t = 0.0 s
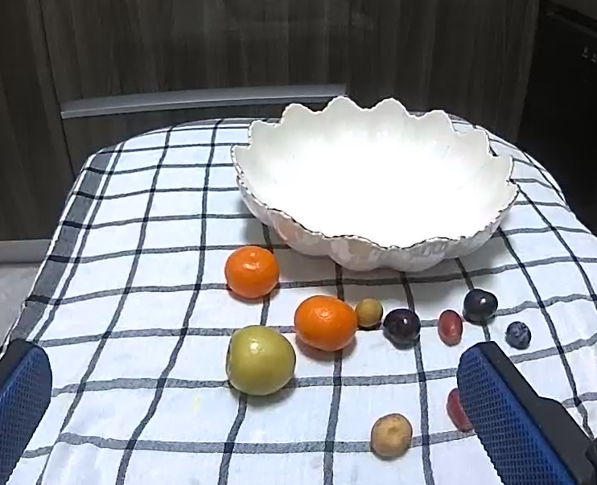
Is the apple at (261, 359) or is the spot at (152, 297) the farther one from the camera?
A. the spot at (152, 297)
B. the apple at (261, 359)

A.

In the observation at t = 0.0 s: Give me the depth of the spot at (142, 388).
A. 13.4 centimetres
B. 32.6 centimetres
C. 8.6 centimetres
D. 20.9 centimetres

B.

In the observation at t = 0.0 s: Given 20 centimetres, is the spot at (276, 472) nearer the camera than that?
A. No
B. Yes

A.

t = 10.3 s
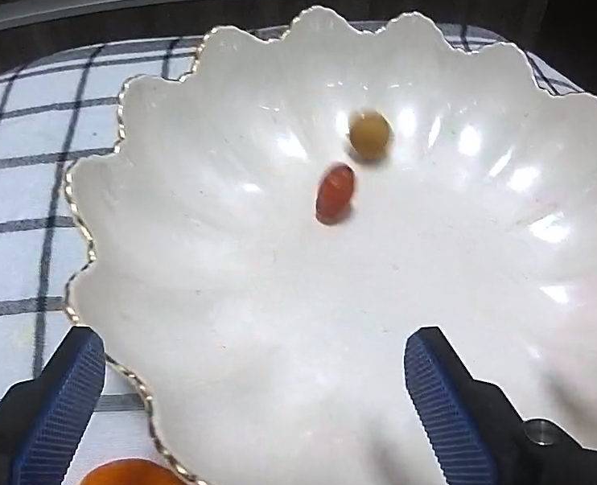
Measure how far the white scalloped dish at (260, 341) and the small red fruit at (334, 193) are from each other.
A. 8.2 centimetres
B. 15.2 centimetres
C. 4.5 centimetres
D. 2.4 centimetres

A.

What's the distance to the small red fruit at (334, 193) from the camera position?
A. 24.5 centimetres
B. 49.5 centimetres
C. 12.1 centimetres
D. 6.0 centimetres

A.

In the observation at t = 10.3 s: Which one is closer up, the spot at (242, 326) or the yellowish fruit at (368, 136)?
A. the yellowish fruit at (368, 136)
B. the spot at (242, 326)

B.

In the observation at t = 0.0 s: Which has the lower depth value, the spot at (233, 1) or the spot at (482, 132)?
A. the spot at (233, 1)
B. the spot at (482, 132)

B.

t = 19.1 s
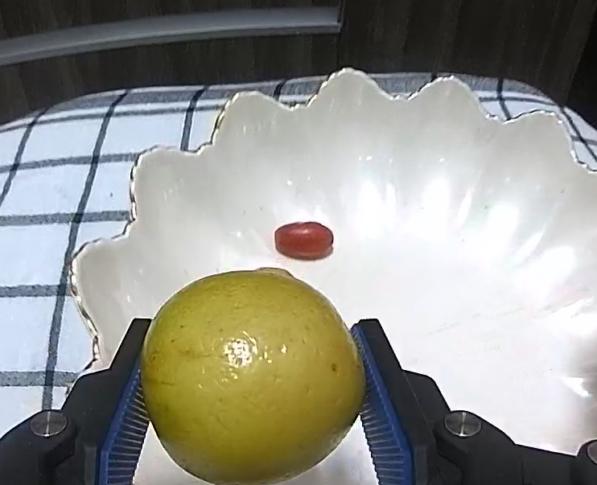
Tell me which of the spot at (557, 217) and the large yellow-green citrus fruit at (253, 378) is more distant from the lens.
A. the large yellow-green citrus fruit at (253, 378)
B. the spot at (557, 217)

B.

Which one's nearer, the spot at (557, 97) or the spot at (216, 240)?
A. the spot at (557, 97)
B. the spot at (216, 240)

B.

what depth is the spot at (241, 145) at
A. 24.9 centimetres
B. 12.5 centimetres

A.

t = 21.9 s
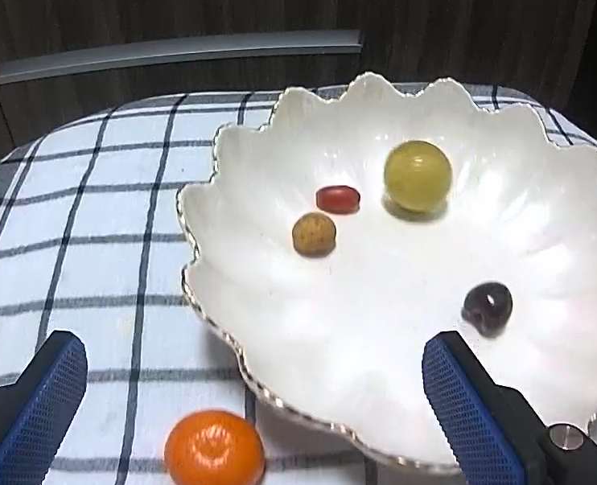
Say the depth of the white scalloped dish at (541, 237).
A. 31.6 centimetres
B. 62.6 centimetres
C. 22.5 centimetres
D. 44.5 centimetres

A.

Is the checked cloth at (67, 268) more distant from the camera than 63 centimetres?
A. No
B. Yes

A.

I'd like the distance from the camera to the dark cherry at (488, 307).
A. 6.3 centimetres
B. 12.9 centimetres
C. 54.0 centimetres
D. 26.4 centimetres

D.

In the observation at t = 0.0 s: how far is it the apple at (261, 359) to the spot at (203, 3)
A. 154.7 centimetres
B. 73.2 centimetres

B.

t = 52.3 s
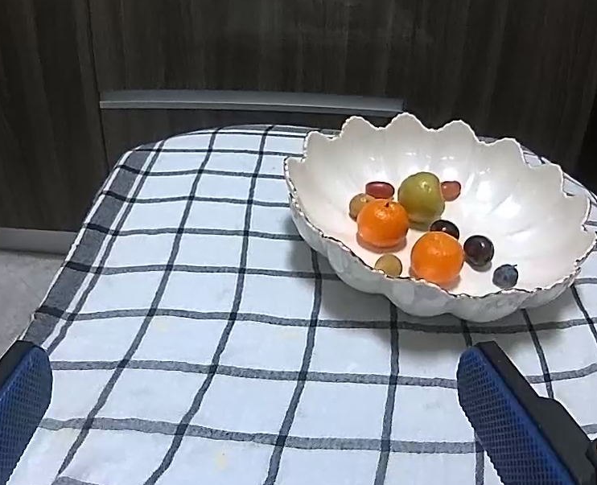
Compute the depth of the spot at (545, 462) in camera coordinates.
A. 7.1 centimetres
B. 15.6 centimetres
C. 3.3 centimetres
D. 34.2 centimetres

A.

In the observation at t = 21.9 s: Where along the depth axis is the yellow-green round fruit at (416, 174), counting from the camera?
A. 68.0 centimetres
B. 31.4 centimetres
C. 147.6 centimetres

B.

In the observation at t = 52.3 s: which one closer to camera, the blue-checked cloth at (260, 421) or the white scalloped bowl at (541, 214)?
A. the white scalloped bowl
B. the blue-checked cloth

B.

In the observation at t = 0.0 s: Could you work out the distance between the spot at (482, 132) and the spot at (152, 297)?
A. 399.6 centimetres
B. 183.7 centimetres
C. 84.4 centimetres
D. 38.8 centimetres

D.

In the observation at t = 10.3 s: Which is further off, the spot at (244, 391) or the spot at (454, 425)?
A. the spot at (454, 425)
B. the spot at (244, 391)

B.

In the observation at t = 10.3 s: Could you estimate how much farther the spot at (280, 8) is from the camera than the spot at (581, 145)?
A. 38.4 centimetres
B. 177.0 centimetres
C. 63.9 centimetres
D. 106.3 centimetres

A.

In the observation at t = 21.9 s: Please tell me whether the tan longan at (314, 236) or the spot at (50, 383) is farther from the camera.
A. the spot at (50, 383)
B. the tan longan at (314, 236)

B.

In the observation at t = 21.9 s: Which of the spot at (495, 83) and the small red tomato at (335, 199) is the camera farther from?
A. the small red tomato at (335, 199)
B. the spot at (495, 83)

B.

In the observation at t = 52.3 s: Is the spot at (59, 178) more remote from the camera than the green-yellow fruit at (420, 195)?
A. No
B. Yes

B.

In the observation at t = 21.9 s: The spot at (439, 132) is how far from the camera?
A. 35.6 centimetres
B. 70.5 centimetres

A.

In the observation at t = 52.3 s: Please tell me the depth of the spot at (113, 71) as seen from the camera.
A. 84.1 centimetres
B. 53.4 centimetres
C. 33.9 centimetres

A.

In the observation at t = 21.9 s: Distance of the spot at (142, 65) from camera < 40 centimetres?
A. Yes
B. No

B.

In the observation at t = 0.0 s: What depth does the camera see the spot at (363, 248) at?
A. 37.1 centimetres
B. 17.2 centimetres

A.

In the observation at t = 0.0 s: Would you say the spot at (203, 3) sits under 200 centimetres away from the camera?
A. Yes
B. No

A.

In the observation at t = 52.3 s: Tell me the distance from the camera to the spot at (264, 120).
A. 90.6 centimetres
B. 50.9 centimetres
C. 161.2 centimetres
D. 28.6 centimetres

A.

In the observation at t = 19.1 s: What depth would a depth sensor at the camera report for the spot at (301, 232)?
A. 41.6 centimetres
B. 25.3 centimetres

B.

